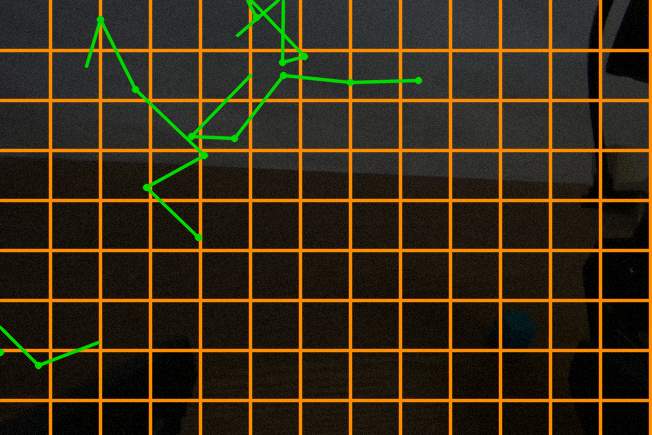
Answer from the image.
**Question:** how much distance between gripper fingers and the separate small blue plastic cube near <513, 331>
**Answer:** 0.284 m

